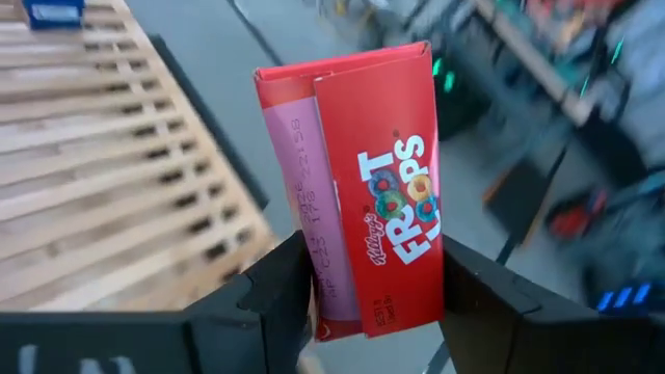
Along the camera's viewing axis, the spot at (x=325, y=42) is 251 centimetres out.
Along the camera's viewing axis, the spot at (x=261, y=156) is 162 centimetres out.
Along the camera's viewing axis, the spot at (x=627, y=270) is 233 centimetres out.
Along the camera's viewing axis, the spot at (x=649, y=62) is 224 centimetres out.
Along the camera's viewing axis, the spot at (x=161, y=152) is 32 centimetres out.
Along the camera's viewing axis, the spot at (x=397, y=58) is 7 centimetres out.
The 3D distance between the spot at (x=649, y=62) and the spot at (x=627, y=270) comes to 143 centimetres.
